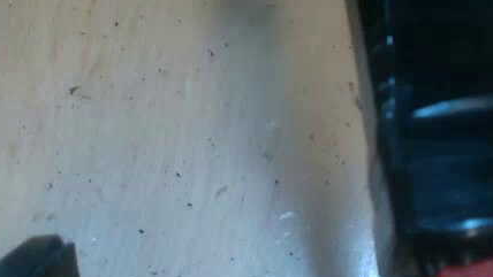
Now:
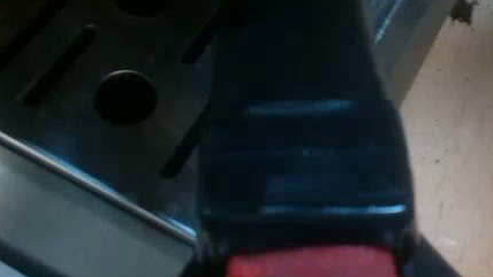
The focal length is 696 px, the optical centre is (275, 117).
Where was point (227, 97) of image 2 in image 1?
moved
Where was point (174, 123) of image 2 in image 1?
out of view
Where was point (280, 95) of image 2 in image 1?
moved
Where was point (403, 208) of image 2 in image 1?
on the gripper
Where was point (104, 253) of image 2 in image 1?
out of view
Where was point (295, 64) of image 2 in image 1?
moved
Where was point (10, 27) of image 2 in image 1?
out of view
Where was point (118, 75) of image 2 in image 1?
out of view
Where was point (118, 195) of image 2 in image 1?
out of view
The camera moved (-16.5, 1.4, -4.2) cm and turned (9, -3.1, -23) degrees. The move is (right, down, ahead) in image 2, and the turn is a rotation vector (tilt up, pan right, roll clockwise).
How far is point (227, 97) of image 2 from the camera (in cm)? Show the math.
Same point in image 1: it moved, so can't triangulate
Depth ~ 9.1 cm
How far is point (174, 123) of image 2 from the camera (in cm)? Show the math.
Same point in image 1: out of view, so can't triangulate
Depth ~ 20.8 cm
